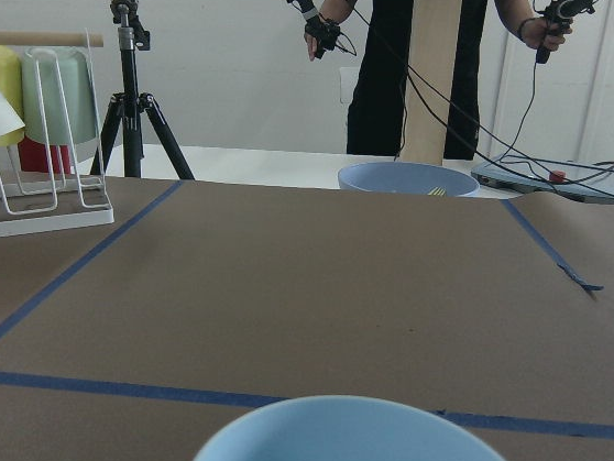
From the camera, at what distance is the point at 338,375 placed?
0.957ft

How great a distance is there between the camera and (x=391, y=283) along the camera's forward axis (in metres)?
0.40

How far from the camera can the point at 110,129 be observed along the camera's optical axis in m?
0.80

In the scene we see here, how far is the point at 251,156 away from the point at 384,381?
1.01 meters

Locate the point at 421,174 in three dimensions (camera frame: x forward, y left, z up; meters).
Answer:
(0.802, -0.180, 0.088)

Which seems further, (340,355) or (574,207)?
(574,207)

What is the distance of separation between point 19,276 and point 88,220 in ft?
0.36

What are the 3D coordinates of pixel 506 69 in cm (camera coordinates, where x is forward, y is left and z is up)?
(234.4, -91.8, 73.9)

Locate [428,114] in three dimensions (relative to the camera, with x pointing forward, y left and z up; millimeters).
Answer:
(1166, -277, 264)

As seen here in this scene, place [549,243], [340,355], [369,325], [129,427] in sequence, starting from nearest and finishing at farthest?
[129,427]
[340,355]
[369,325]
[549,243]

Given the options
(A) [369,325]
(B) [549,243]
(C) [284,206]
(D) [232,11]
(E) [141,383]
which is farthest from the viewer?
(D) [232,11]

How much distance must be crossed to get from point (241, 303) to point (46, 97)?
0.29 m

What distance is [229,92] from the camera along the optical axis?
2438 millimetres

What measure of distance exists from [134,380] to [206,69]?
2315 millimetres

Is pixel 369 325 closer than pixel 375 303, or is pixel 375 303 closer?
pixel 369 325

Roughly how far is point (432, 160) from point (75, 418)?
1.06 metres

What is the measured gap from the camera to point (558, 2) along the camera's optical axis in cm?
116.8

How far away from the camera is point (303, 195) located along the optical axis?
610mm

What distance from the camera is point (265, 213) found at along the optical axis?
0.54m

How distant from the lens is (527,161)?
115.1 centimetres

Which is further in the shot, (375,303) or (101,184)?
(101,184)

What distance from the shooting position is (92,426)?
0.25 m

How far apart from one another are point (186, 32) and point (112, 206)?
2.04 m
